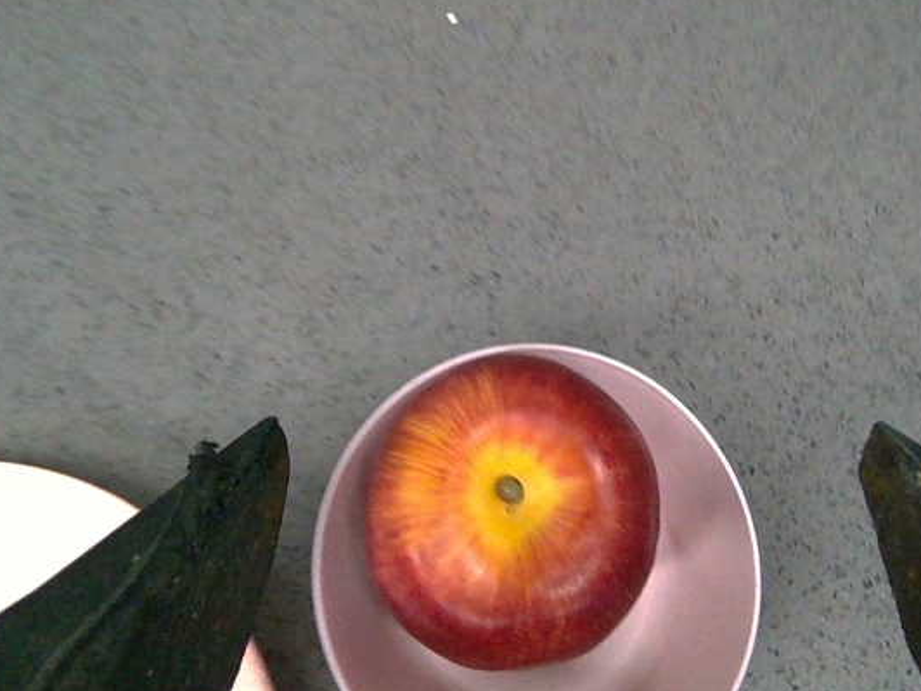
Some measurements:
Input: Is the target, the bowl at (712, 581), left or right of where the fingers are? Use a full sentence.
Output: To bring the tool in line with the bowl at (712, 581), nudge it right.
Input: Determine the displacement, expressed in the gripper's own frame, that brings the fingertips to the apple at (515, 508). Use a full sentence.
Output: You'd move 0.7 cm to the left, 5.1 cm down and 3.8 cm forward.
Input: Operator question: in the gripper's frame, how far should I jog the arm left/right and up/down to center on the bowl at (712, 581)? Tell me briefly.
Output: You'd move 4.9 cm to the right and 9.3 cm down.
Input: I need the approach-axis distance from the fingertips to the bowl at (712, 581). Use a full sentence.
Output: Only counting the approach direction, the bowl at (712, 581) is forward of the fingertip plane by 5.2 cm.
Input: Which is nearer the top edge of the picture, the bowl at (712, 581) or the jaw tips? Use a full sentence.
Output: The jaw tips are closer to the top edge than the bowl at (712, 581).
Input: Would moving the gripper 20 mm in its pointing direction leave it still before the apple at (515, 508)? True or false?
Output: True
